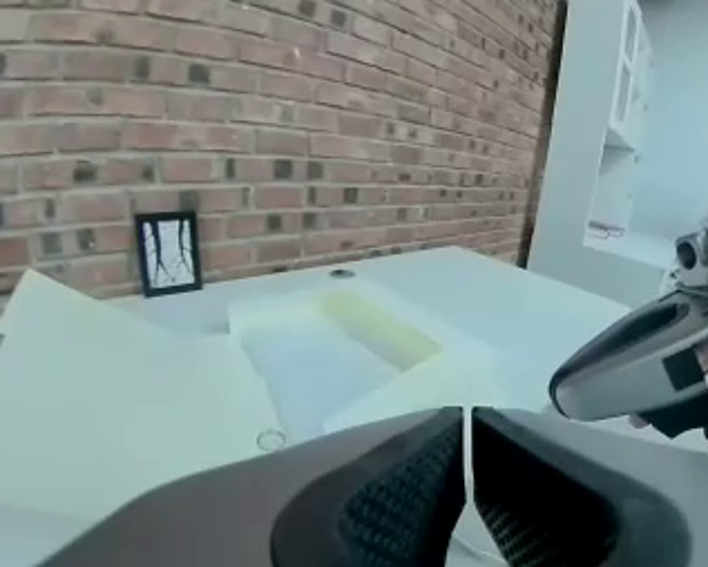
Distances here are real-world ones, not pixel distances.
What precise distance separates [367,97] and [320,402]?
70.3cm

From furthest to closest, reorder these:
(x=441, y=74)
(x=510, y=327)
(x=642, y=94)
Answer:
(x=642, y=94), (x=441, y=74), (x=510, y=327)

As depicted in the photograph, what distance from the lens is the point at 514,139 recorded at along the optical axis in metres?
1.17

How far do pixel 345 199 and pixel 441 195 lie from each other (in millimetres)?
359

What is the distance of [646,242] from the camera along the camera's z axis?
1334mm

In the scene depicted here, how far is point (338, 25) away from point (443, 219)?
66.4cm

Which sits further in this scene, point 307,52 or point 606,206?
point 606,206

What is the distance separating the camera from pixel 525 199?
1365 mm

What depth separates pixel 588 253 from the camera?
3.857 ft

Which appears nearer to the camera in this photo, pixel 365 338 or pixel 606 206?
pixel 365 338

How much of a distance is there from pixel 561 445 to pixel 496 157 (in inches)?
50.45

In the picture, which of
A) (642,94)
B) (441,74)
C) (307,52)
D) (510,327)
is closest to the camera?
(510,327)

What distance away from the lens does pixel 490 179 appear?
1162mm

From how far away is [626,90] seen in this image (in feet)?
3.33

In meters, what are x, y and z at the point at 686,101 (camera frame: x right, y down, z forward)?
(2.141, -1.217, 1.337)

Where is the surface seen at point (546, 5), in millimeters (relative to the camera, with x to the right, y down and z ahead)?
(731, -1185, 988)

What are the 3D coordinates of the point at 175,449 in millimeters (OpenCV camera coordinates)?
(-189, 169, 340)

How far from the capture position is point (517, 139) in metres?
1.18

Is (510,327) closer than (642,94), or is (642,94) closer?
(510,327)

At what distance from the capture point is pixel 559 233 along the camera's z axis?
1264 mm

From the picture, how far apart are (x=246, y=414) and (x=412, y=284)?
48.3 cm

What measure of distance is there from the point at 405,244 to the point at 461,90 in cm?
52.6

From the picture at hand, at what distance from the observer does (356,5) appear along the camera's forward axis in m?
0.66
